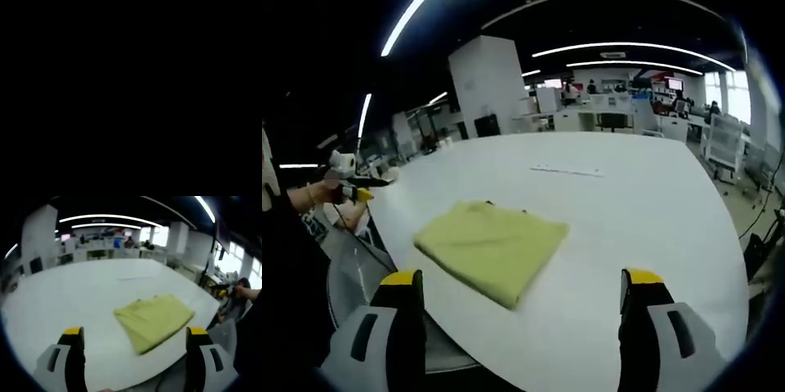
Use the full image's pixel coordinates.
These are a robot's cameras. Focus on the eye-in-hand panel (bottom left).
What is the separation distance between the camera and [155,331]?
29.5cm

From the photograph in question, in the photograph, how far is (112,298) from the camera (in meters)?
0.433

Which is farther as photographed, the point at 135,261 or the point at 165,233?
the point at 165,233

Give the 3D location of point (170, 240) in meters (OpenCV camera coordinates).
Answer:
(1.866, -2.686, 3.715)

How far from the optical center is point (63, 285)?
459mm

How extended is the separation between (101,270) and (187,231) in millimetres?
4935

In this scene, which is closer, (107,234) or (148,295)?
(148,295)

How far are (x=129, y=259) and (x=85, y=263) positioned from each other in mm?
587

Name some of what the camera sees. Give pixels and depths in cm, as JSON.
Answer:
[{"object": "white table", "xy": [73, 298], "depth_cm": 38.2}]

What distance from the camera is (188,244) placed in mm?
3767

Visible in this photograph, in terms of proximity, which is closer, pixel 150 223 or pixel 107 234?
pixel 150 223

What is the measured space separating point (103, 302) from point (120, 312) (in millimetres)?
108

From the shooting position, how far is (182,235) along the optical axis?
3.173m

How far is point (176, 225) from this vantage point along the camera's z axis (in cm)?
301.3

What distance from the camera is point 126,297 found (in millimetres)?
451

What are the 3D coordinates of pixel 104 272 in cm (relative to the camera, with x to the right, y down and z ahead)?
(-25.0, -16.0, 69.2)

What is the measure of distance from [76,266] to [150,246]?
2.884 metres

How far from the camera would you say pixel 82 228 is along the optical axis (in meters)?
4.033
